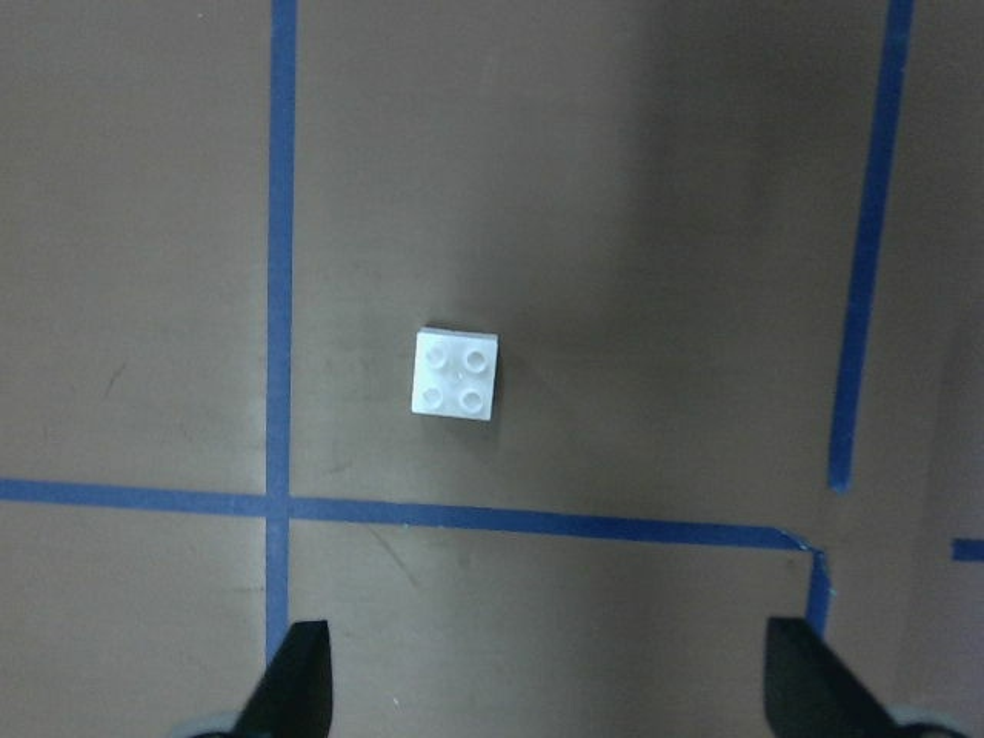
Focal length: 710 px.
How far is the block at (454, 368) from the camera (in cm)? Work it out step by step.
True size ≈ 3.6 cm
Endpoints: (449, 417), (459, 330)
Size in the image = √((459 - 449)² + (417 - 330)²) = 88 px
Distance from the camera = focal length × true size / size in the image = 710 × 3.6 / 88 = 29.0 cm
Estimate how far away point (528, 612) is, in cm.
32.1
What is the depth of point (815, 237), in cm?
29.1
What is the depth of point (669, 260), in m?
0.294
